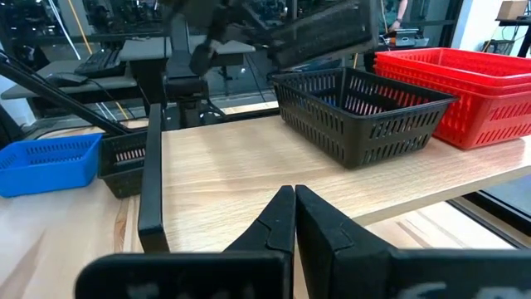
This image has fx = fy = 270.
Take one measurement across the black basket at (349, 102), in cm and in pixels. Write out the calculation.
Real span ≈ 15.9 cm
Opposite edges: (277, 98), (428, 139)
Apparent span = √((428 - 277)² + (139 - 98)²) = 156 px
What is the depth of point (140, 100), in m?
1.046
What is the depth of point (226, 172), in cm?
22.8
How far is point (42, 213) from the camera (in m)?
0.421
